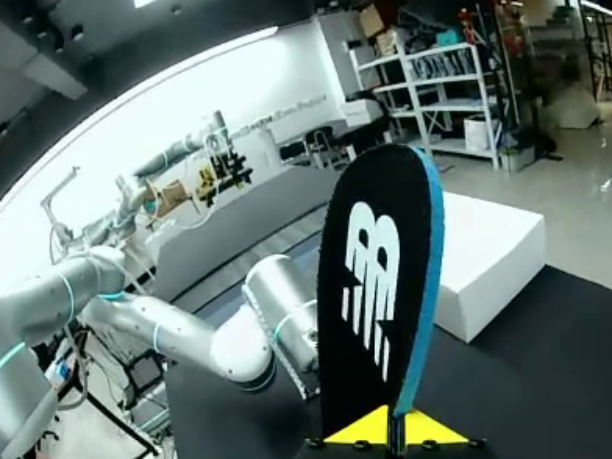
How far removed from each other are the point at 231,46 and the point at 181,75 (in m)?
0.787

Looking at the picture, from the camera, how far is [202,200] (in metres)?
3.850

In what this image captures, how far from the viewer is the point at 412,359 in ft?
0.311

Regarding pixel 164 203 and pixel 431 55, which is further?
pixel 164 203

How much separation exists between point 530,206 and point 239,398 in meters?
2.553

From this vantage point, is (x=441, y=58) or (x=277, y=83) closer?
(x=441, y=58)

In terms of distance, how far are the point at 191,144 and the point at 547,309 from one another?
5.088 feet

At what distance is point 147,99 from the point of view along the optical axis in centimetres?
397.4

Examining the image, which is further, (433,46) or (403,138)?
(403,138)

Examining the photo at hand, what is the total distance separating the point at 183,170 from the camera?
4.197 metres

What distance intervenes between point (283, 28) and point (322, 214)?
422.9 cm

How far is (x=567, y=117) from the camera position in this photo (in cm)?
347.2

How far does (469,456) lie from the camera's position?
0.205 ft

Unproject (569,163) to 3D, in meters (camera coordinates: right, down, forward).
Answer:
(2.664, -0.852, 2.608)

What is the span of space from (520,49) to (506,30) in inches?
12.49

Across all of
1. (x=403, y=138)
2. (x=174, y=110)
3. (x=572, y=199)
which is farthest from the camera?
(x=403, y=138)

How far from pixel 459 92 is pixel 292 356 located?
4.335 metres

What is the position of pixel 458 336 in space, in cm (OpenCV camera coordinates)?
(29.6, 20.9, 57.0)

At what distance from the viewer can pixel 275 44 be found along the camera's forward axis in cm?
440.8

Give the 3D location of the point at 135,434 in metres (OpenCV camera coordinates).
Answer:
(-1.167, 1.140, 1.549)

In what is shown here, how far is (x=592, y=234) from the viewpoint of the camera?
1.609 metres

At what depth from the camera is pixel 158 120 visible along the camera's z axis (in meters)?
4.102

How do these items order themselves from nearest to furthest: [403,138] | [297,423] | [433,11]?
[297,423], [433,11], [403,138]
